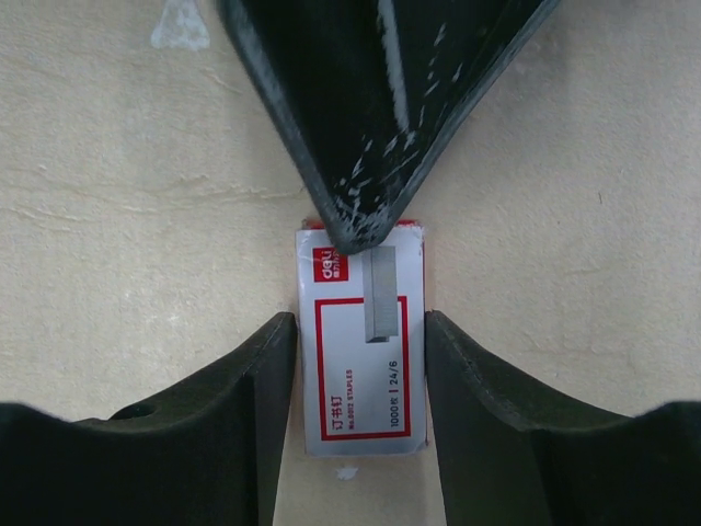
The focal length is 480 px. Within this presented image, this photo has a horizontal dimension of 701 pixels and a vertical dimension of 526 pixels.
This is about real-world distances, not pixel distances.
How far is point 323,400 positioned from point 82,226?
0.304 ft

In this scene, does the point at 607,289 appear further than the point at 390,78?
Yes

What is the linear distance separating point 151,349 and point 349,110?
0.106m

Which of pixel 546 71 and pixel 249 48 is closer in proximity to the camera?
pixel 249 48

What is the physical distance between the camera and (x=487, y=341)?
15.6 cm

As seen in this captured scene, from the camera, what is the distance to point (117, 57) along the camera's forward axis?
146 mm

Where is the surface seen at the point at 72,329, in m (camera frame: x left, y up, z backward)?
(0.089, -0.021, -0.153)

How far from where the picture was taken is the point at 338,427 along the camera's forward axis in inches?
5.60

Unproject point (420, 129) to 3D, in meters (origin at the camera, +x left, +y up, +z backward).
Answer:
(-0.014, 0.028, -0.099)

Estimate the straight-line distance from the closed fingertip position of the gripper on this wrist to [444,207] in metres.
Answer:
0.045

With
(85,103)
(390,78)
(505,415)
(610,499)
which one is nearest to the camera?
(610,499)

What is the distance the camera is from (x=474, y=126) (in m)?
0.150

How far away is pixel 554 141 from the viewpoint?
0.151 metres

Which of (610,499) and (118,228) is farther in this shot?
(118,228)

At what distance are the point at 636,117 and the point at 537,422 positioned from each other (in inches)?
5.09

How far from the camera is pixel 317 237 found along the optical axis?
13.8 centimetres

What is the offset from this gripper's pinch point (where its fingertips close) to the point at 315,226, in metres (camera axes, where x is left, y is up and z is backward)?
(0.013, 0.029, -0.002)

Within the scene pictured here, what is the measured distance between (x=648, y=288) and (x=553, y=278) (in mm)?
33

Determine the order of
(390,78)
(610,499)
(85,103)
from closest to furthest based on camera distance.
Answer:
(610,499)
(390,78)
(85,103)

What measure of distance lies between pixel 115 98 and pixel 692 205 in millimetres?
188

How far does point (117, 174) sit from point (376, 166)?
0.091 metres

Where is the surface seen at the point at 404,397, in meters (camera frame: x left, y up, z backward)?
(-0.016, -0.040, -0.142)

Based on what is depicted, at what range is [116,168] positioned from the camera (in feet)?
0.489

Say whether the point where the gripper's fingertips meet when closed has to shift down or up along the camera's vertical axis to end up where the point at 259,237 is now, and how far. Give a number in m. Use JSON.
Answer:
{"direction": "up", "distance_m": 0.026}

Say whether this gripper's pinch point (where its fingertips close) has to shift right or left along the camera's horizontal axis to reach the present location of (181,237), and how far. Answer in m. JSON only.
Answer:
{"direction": "left", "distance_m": 0.056}

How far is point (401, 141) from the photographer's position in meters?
0.100

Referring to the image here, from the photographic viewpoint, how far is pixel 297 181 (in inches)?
5.92
